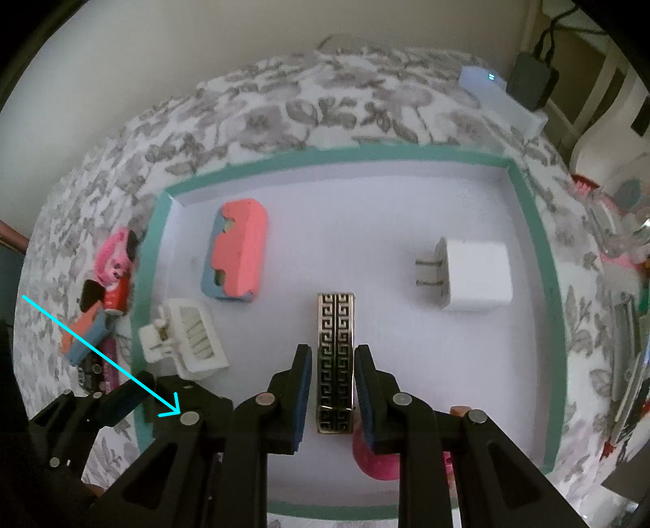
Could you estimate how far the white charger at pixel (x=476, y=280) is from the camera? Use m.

0.121

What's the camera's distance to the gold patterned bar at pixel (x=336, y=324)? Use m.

0.136

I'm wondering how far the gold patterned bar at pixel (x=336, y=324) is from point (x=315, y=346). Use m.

0.025

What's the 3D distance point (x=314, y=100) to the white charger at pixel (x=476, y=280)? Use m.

0.240

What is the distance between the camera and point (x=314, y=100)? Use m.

0.216

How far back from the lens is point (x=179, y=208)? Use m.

0.193

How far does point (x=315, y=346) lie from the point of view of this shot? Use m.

0.151

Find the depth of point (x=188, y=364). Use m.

0.124

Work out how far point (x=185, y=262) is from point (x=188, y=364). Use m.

0.095

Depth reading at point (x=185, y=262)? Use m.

0.182

